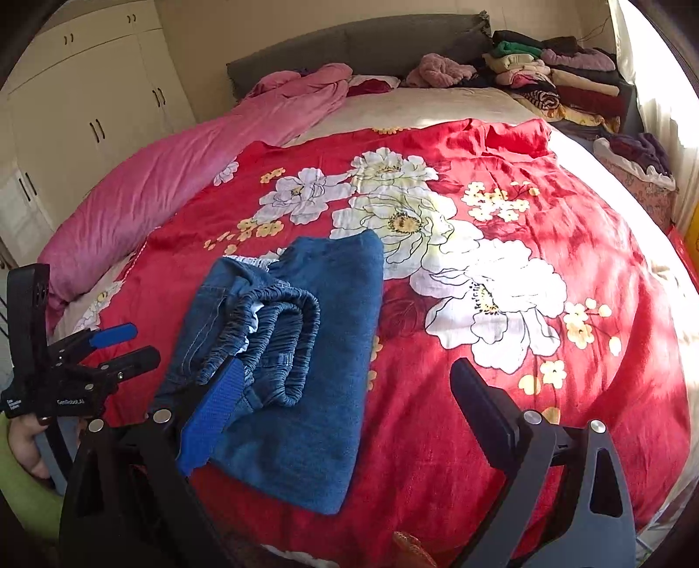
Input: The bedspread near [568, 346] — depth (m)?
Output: In this image, the depth of the bedspread near [568, 346] is roughly 0.154 meters.
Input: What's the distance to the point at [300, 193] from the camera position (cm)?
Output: Relative to the camera, the point at [300, 193] sits at a depth of 39.6 centimeters.
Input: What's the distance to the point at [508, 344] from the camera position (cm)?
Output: Measured from the camera, the point at [508, 344] is 17.4 centimeters away.
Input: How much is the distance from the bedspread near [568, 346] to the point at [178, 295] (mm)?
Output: The distance of the bedspread near [568, 346] from the point at [178, 295] is about 438 millimeters.
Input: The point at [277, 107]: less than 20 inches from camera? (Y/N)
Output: N
